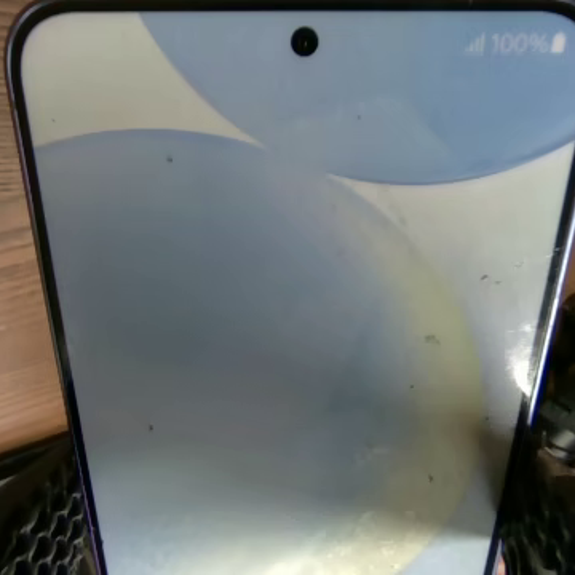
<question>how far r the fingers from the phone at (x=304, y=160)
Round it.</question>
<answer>2in</answer>
